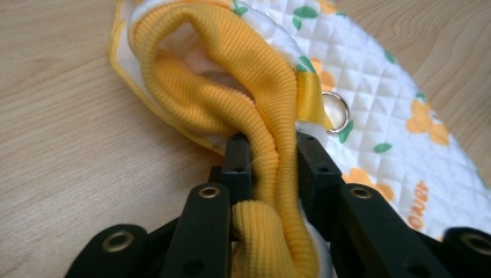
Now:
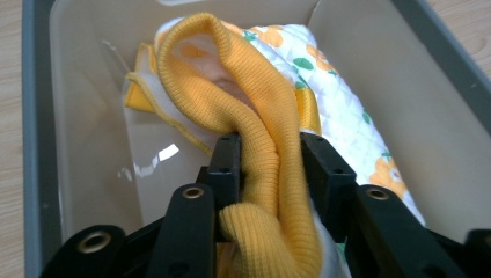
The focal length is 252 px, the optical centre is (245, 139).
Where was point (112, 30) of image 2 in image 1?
out of view
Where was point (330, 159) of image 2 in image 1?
on the gripper
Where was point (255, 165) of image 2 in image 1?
moved
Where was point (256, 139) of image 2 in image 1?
moved
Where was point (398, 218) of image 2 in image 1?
on the gripper
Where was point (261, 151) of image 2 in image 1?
moved
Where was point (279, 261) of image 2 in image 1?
moved
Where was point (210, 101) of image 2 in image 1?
moved
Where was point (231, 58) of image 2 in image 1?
moved
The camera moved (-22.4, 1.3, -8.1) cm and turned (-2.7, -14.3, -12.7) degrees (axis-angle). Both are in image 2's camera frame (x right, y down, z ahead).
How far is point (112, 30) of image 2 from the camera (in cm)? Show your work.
Same point in image 1: out of view, so can't triangulate
Estimated depth: about 16.5 cm
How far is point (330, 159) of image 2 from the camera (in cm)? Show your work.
Same point in image 1: it moves with the camera, so can't triangulate
Estimated depth: about 8.3 cm
